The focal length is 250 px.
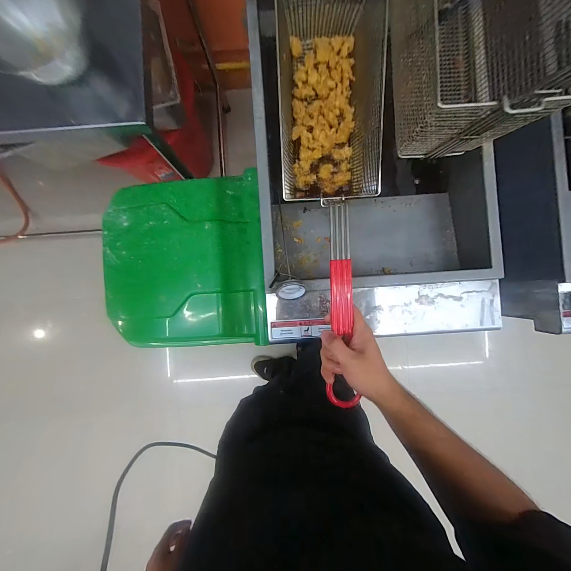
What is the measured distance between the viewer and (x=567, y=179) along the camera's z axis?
0.392 m

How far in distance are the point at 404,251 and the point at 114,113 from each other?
671 millimetres

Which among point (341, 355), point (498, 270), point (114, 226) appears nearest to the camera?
point (341, 355)

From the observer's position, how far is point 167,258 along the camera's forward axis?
1.745ft

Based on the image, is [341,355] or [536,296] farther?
[536,296]

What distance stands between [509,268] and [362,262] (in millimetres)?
288

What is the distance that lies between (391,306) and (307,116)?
410 mm

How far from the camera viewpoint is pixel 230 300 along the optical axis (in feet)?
1.742

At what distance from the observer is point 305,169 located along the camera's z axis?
1.681 feet

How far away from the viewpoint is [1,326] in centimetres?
115.3

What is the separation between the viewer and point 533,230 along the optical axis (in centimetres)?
43.6

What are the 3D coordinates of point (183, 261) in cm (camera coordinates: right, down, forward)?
(-21.7, -5.1, 52.6)

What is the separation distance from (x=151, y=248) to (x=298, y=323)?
368mm

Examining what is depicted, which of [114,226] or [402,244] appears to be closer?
[402,244]

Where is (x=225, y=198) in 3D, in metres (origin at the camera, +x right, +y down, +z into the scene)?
(-0.135, -0.195, 0.553)

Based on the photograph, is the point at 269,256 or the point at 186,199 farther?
the point at 186,199

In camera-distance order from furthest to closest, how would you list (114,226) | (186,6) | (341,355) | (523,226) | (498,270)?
(186,6) → (114,226) → (523,226) → (498,270) → (341,355)

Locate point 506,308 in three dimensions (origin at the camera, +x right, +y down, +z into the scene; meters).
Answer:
(0.446, 0.046, 0.499)

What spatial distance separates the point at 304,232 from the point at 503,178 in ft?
1.296

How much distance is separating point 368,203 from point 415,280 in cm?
18.3

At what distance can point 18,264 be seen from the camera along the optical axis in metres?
1.152

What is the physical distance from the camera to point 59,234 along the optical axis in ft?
4.329

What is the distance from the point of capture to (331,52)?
1.542 ft
